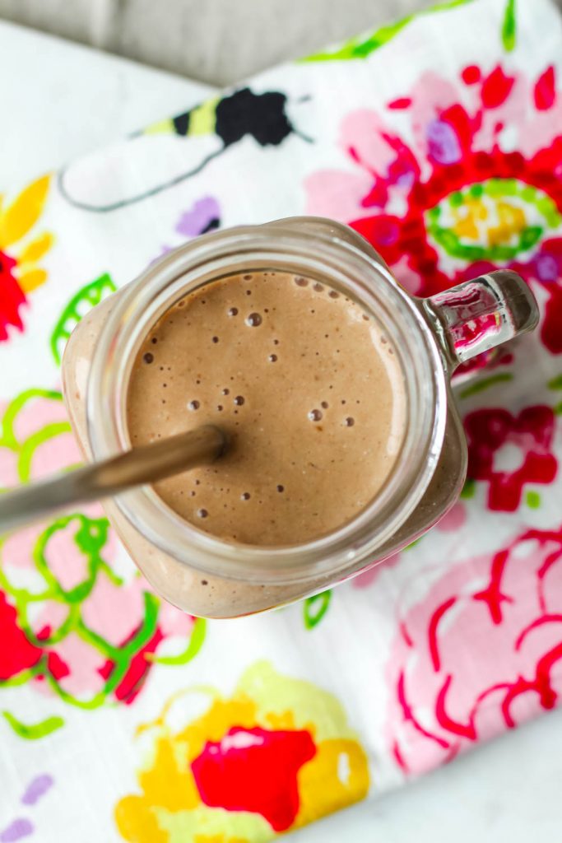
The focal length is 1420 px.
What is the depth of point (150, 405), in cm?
30.9
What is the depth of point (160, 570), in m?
0.32
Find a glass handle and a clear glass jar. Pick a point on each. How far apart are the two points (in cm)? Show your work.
Glass handle: pixel (482, 314), depth: about 31.9 cm
Clear glass jar: pixel (416, 460), depth: about 30.1 cm
Offset across the image: about 3.6 cm
Depth offset = 31.9 - 30.1 = 1.8 cm
Distance = sqrt(offset across the image^2 + depth offset^2) = sqrt(3.6^2 + 1.8^2) = 4.0 cm
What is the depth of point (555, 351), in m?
0.37
